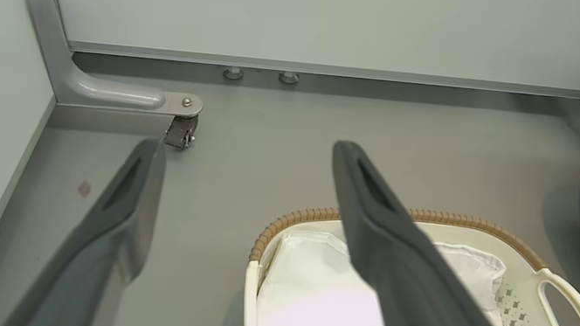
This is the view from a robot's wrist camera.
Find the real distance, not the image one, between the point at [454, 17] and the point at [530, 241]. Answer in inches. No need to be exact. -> 14 in.
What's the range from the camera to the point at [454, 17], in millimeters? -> 680 mm.
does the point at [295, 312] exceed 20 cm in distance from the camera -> Yes.
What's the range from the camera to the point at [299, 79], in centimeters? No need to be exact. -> 82 cm.
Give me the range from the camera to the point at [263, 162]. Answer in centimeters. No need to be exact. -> 67 cm.
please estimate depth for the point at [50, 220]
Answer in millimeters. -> 537 mm.
